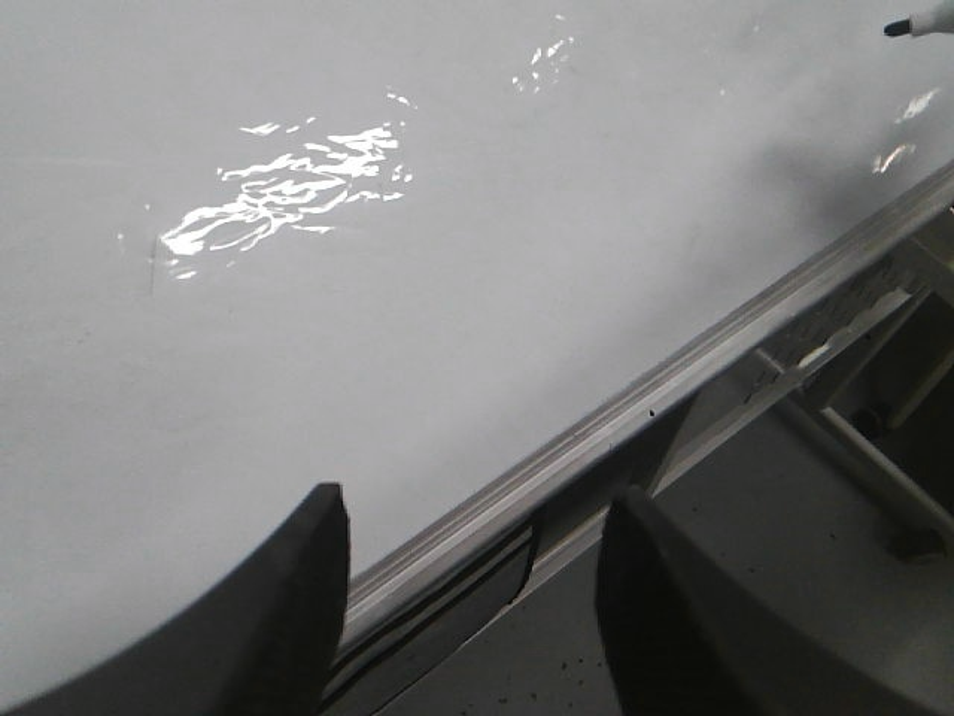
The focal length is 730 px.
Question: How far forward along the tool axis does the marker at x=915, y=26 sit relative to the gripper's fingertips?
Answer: Still 6 inches.

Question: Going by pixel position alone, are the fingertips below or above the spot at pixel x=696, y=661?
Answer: The fingertips appear above the spot at pixel x=696, y=661 in the photo.

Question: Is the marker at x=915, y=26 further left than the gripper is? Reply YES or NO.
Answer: NO.

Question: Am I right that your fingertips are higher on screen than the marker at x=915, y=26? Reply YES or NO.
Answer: NO.

